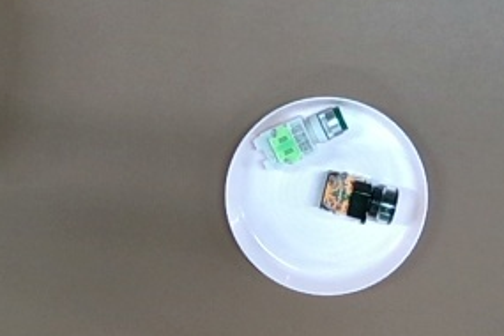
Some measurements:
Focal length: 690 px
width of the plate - 186 mm
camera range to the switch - 626 mm
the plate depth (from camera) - 647 mm
